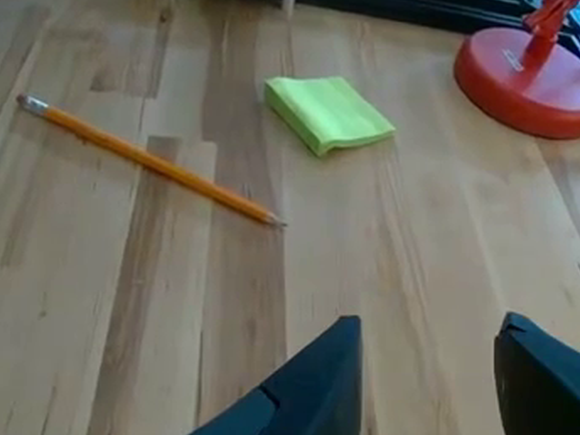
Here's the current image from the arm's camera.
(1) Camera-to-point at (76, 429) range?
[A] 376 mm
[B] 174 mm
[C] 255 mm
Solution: C
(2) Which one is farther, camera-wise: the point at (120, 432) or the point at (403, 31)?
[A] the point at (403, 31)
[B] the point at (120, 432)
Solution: A
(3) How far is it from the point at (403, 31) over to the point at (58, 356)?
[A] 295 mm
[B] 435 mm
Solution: B
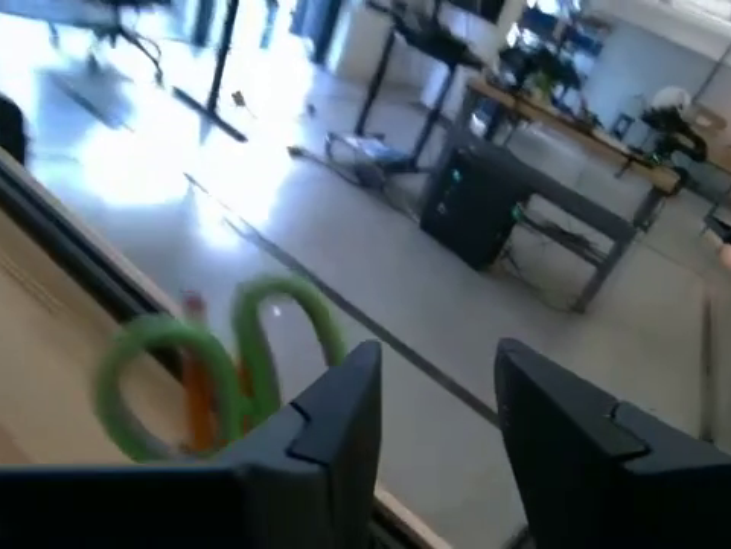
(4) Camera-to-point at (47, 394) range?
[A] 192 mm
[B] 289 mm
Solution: B
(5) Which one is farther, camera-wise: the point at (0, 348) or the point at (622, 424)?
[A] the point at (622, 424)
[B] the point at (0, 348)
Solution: B
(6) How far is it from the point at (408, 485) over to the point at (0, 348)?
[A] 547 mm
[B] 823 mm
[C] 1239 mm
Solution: C
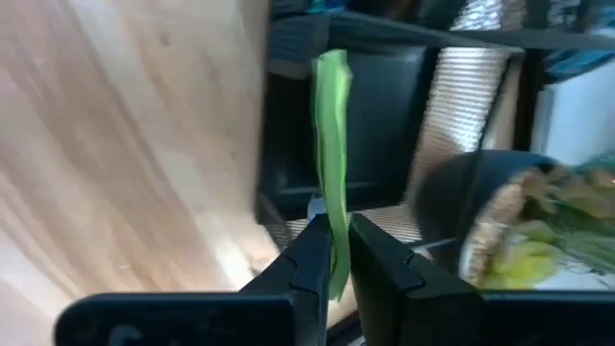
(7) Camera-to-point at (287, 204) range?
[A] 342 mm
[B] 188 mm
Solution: B
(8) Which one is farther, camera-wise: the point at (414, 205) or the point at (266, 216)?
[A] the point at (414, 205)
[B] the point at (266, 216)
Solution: A
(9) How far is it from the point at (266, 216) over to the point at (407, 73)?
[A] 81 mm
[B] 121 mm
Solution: B
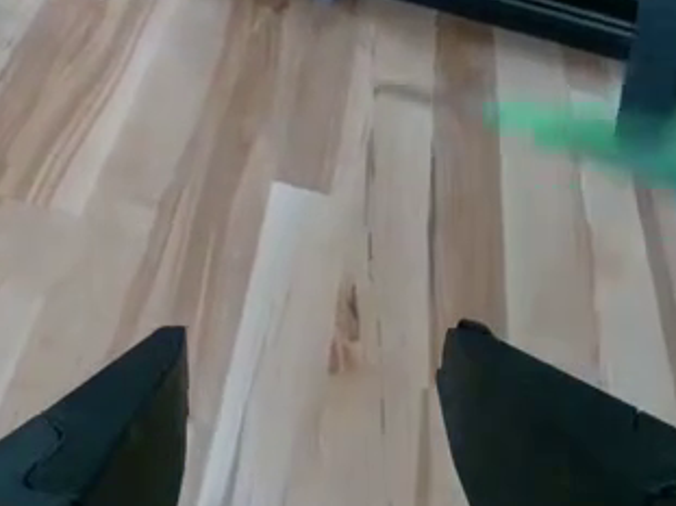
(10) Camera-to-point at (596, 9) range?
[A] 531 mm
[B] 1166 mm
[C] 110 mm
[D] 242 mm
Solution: A
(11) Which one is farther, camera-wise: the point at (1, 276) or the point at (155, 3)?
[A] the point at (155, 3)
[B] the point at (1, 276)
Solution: A
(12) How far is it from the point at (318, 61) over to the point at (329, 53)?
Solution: 13 mm
